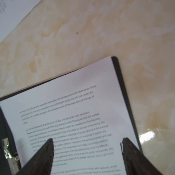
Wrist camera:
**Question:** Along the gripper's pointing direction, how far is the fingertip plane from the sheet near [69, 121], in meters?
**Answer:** 0.06 meters.

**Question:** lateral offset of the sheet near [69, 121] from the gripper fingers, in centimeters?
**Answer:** Left 3 centimeters.

